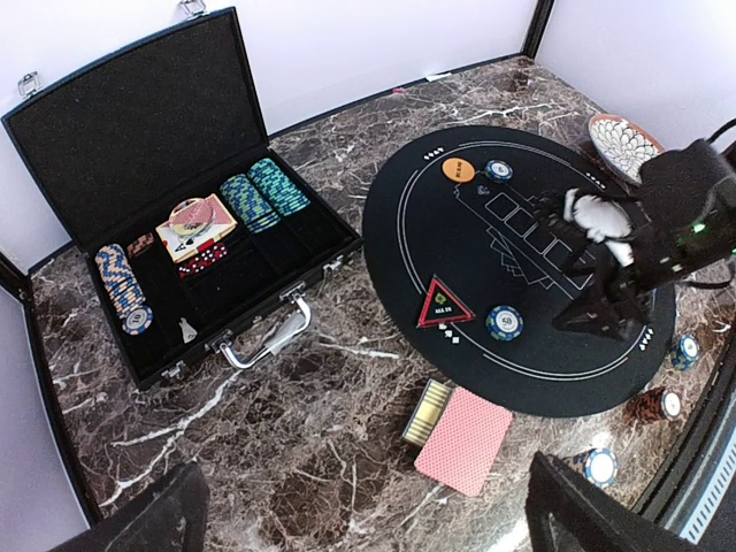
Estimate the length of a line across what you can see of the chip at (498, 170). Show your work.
True size ≈ 4.1 cm
Edge pixels: (486, 164), (511, 177)
Size in pixels = √((511 − 486)² + (177 − 164)²) = 28 px
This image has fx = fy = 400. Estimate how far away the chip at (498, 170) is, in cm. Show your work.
Distance = focal length × true size ÷ size in pixels = 400 × 4.1 ÷ 28 = 58.6 cm
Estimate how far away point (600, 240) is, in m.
0.292
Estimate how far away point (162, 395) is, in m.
0.375
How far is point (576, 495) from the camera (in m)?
0.067
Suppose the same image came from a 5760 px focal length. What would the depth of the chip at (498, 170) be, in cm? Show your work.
Distance = focal length × true size ÷ size in pixels = 5760 × 4.1 ÷ 28 = 843.4 cm
